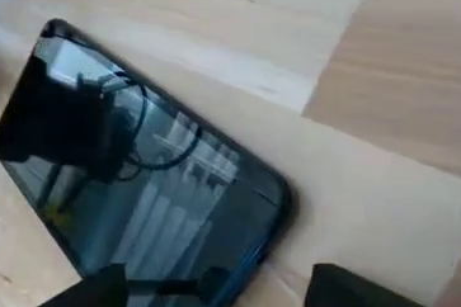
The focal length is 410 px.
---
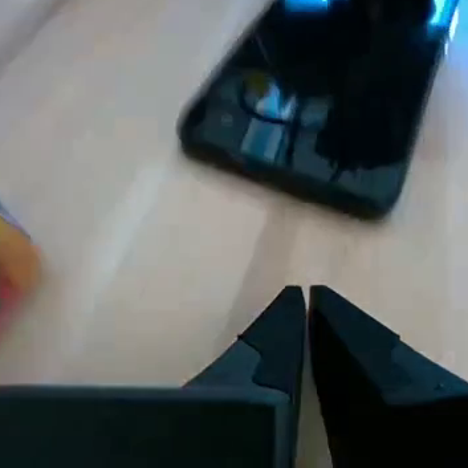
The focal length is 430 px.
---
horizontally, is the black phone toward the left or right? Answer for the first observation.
left
